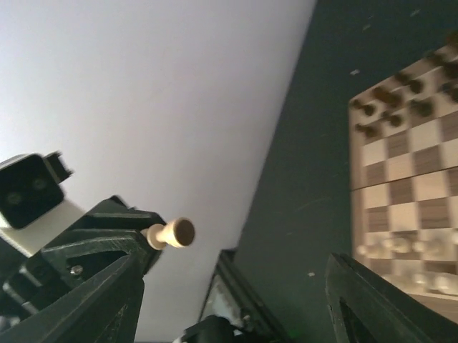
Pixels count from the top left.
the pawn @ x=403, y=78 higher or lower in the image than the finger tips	higher
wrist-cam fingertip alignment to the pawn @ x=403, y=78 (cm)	19 right and 3 up
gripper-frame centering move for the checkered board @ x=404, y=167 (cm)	19 right and 6 down
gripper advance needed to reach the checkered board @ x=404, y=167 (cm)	22
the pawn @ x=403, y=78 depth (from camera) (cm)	31
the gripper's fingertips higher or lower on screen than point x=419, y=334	higher
